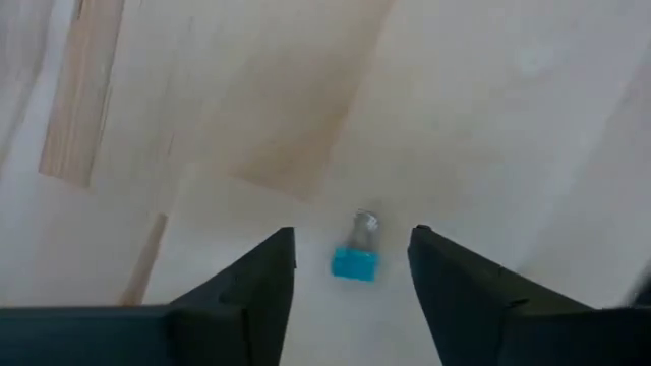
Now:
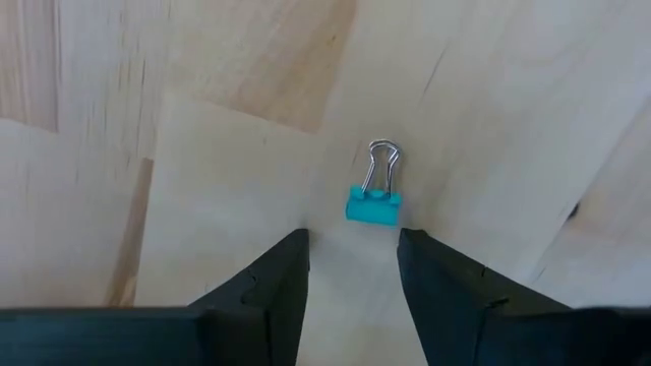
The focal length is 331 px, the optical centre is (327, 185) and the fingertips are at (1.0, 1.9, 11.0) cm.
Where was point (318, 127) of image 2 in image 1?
[310, 196]
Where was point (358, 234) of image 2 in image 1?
[341, 288]
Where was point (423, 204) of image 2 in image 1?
[395, 265]
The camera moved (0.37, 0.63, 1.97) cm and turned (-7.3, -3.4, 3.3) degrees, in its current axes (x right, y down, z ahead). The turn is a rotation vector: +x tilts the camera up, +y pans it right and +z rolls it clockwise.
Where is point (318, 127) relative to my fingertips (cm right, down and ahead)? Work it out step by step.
Match in image 1: (310, 196)
Lens distortion: small
Without the rotation = (310, 196) rotated by (7.3, 3.4, -3.3) degrees = (329, 154)
Shift in y = 154 − 127 = 27 px
Pixels from centre = 154 − 185 = -31 px
Depth = (focal length × move down − pixels from centre × move ahead) / shift = (331 × 0.63 − (-31) × 1.97) / 27 = (208.53 − (-61.07)) / 27 = 269.6 / 27 = 10.0 cm
Right of the camera = (x − centre x) × depth / focal length = (318 − 327) × 10.0 / 331 = -0.3 cm
Down from the camera = (y − centre y) × depth / focal length = (127 − 185) × 10.0 / 331 = -1.8 cm
Offset = (right, down, depth) − fingertips = (-0.3, -1.8, 10.0) − (1.0, 1.9, 11.0) = (-1.3, -3.7, -1.0) cm
Between the fingers? no
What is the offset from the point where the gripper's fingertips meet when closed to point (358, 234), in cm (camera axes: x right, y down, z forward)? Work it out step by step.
Match in image 1: (341, 288)
Lens distortion: small
Without the rotation = (341, 288) rotated by (7.3, 3.4, -3.3) degrees = (365, 242)
Shift in y = 242 − 234 = 8 px, too small to triangulate
Depth ≈ 10.8 cm
Right of the camera = (x − centre x) × depth / focal length = (358 − 327) × 10.8 / 331 = 1.0 cm
Down from the camera = (y − centre y) × depth / focal length = (234 − 185) × 10.8 / 331 = 1.6 cm
Offset = (right, down, depth) − fingertips = (1.0, 1.6, 10.8) − (1.0, 1.9, 11.0) = (0.0, -0.3, -0.2) cm
Between the fingers? yes
